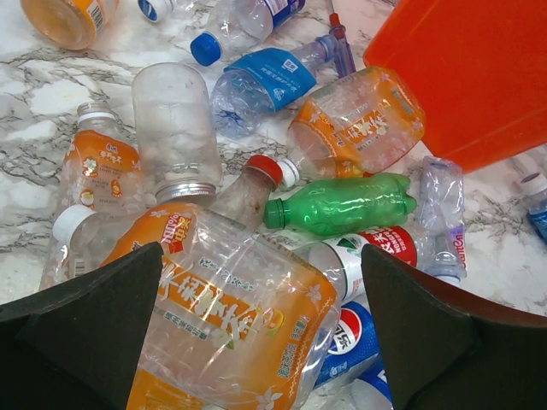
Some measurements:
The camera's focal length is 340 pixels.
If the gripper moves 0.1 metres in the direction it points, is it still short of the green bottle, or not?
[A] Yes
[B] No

A

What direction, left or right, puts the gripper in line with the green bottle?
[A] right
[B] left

A

